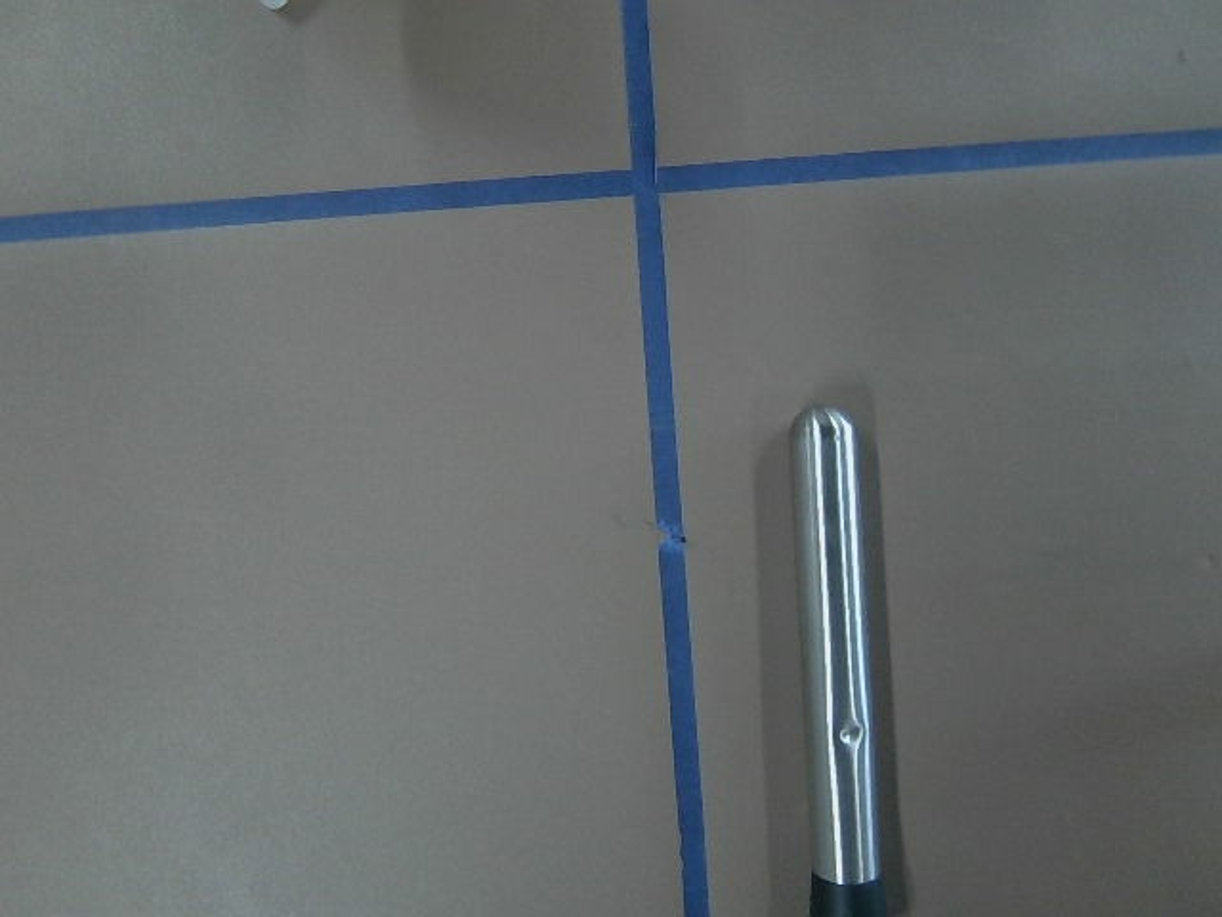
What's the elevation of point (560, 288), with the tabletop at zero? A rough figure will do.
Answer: Its height is 0 mm.
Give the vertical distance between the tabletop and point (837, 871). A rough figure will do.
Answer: Its height is 18 mm.
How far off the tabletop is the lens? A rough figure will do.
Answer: It's 343 mm up.
